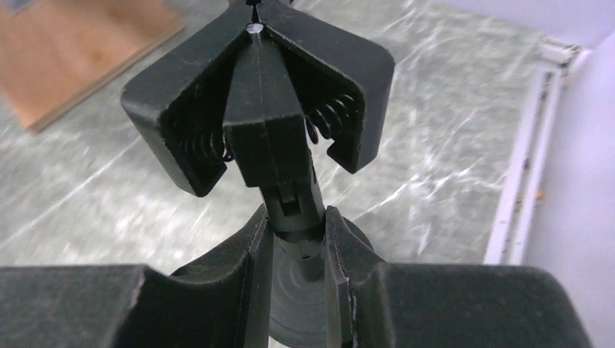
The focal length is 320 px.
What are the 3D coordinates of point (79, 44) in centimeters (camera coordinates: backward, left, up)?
(-39.3, 29.5, 16.2)

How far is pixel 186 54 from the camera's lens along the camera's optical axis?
0.286ft

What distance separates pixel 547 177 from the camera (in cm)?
34.2

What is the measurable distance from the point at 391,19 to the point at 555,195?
0.920ft

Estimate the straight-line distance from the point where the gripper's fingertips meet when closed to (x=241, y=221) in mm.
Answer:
187

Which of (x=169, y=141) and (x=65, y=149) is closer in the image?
(x=169, y=141)

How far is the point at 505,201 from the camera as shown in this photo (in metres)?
0.32

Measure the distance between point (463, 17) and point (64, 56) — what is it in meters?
0.51

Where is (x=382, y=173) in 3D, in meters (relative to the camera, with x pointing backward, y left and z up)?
(-0.332, -0.073, -0.001)

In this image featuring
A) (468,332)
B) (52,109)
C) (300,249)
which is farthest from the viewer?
(52,109)

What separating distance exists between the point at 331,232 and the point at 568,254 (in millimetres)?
286

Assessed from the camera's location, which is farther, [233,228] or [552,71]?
[552,71]

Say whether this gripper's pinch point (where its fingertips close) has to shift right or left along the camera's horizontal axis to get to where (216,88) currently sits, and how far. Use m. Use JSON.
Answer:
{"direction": "left", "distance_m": 0.021}

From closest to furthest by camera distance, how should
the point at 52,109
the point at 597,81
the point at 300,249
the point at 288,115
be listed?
the point at 288,115, the point at 300,249, the point at 597,81, the point at 52,109

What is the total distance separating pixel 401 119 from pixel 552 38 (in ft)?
0.74

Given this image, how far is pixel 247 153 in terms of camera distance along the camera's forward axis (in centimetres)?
7.5

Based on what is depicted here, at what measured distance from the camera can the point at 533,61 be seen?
0.37 m

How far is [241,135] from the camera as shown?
0.07 metres

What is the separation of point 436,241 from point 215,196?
22.8cm

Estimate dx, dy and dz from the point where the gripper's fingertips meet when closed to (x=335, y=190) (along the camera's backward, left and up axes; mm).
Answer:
(-179, -29, 0)

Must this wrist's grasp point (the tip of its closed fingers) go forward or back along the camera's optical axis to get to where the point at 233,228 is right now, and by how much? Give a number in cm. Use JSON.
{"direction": "forward", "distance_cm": 17.0}

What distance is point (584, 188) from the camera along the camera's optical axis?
294mm

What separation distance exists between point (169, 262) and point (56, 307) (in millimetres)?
312

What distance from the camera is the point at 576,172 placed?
1.023ft

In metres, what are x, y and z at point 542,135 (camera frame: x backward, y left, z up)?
(-0.350, -0.258, 0.042)

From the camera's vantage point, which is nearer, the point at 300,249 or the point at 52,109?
the point at 300,249

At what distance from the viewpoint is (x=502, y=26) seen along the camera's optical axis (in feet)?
1.28
